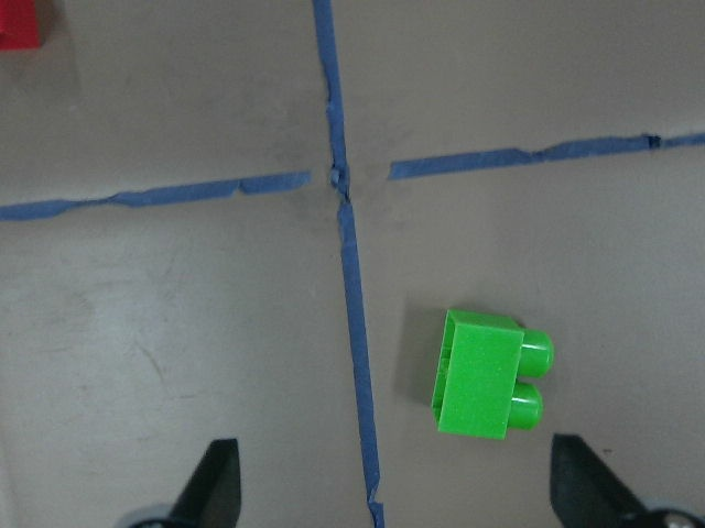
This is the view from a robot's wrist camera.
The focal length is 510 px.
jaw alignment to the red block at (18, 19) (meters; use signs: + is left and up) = (+0.192, +0.175)
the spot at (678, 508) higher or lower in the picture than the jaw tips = lower
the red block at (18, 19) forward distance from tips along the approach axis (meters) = 0.130
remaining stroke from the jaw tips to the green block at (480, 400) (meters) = 0.118
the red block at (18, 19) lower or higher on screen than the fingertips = higher
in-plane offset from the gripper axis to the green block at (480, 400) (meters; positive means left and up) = (-0.057, -0.031)
